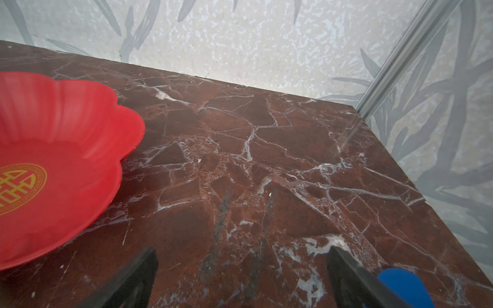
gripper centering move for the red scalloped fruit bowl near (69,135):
0.208 m to the left; 0.011 m up
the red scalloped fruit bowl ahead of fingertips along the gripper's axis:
0.142 m
